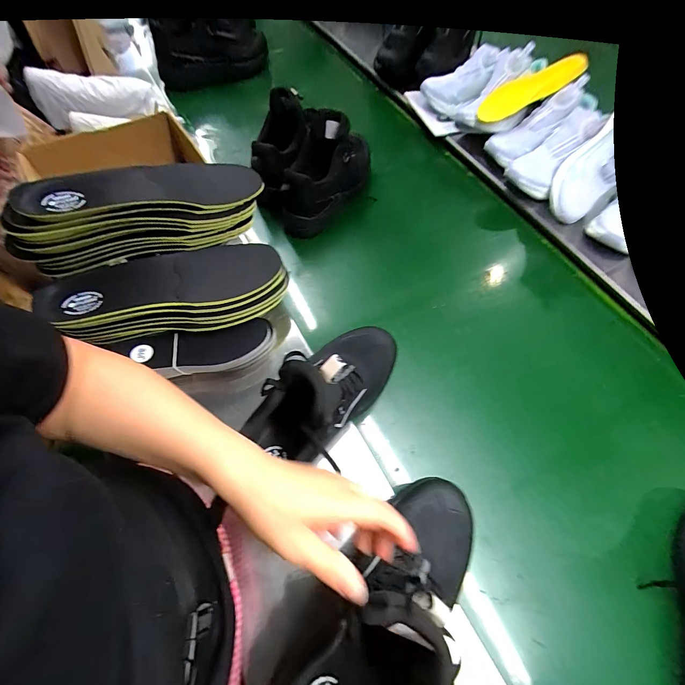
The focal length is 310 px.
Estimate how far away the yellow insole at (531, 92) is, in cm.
63.9
